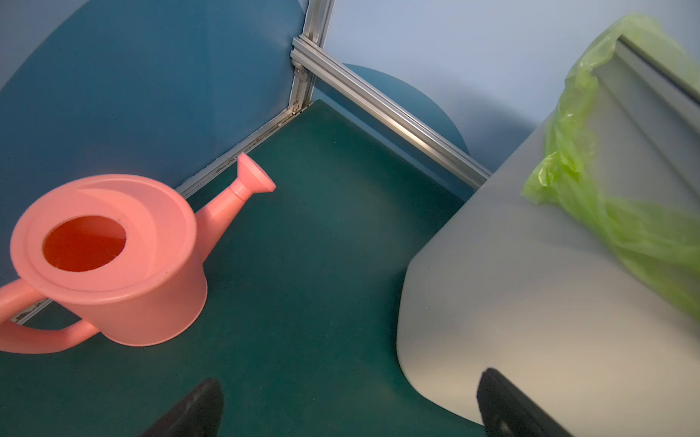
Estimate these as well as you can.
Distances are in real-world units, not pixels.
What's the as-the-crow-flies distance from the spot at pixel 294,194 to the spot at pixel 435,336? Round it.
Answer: They're about 0.26 m apart.
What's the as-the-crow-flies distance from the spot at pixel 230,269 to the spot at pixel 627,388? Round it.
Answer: They're about 0.33 m apart.
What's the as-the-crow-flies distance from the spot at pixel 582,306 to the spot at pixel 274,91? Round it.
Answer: They're about 0.49 m apart.
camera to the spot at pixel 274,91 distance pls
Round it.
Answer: Close to 0.47 m.
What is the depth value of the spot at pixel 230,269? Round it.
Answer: The camera is 0.29 m from the spot at pixel 230,269.
